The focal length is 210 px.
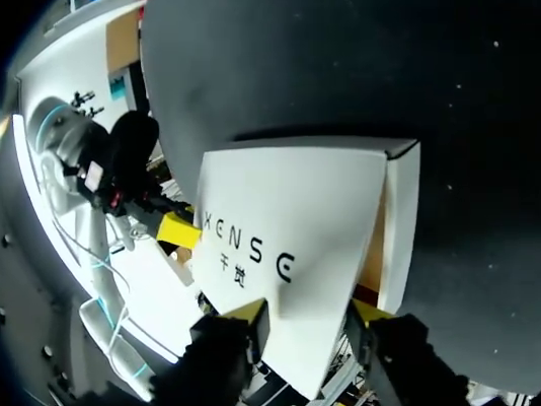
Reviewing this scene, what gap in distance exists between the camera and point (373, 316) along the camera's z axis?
0.076 m

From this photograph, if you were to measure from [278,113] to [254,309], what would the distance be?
5.53 inches

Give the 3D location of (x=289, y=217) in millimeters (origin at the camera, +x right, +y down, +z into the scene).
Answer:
(10, 8, 115)

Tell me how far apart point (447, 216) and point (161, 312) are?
4176mm

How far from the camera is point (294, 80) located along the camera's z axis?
13.2cm

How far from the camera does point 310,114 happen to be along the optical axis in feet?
0.448

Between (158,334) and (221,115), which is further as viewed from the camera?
(158,334)

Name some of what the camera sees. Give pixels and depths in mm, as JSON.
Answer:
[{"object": "lid", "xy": [292, 222], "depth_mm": 113}, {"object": "box wall", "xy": [401, 222], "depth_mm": 89}]

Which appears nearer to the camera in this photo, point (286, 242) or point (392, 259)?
point (392, 259)

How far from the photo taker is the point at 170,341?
312.5cm

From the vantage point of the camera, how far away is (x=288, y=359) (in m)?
0.115

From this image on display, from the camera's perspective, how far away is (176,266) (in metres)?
3.344

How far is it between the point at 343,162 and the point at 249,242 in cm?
8.5

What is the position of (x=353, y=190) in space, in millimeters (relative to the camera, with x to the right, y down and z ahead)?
(35, -6, 86)

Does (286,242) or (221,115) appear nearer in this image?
(286,242)

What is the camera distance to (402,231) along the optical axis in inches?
3.62

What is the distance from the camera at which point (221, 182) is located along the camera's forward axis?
0.602ft

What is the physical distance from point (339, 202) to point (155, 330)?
4.304 metres
